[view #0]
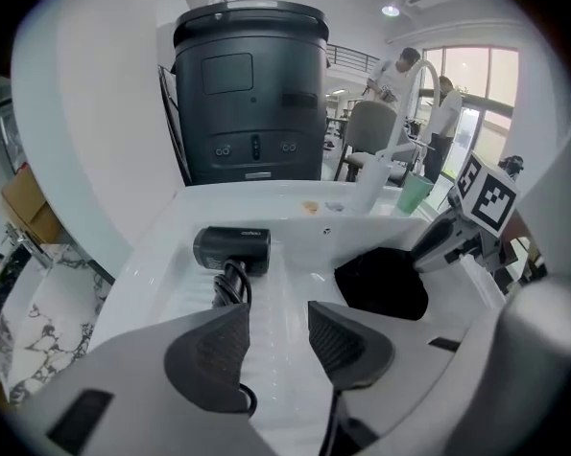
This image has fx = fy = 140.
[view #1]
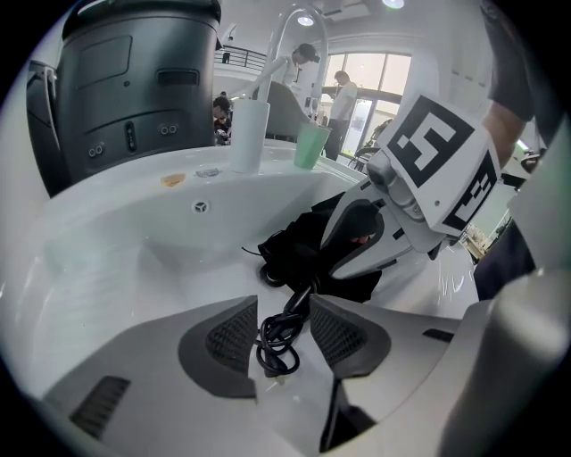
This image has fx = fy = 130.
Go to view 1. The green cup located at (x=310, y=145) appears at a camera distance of 254 mm.
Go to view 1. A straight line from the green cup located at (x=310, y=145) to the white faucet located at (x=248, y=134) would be 141 mm long.
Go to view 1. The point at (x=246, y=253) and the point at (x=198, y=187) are 154 mm apart.
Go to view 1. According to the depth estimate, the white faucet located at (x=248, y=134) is 171 mm from the camera.
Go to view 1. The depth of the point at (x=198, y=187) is 163 mm.
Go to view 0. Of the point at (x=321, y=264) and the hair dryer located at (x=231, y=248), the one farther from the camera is the point at (x=321, y=264).
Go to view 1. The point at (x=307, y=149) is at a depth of 260 mm.
